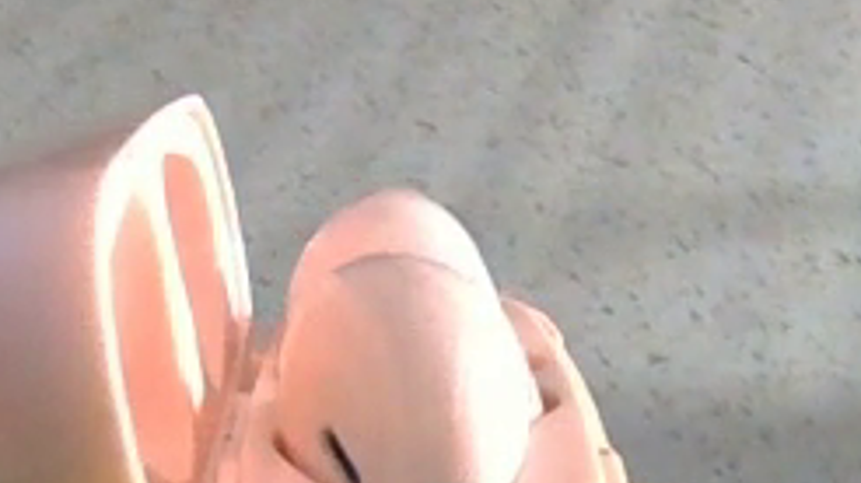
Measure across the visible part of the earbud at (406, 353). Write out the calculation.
Physical size: about 1.2 cm
Edges: (278, 353), (523, 353)
Apparent size = 523 - 278 = 245 px
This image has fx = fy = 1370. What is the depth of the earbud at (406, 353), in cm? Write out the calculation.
Distance = focal length * physical size / apparent size = 1370 * 1.2 / 245 = 6.7 cm
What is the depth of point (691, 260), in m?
0.40
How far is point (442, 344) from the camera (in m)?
0.07
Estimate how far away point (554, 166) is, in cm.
44.0
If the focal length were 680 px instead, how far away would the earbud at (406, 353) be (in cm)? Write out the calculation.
Distance = focal length * physical size / apparent size = 680 * 1.2 / 245 = 3.3 cm
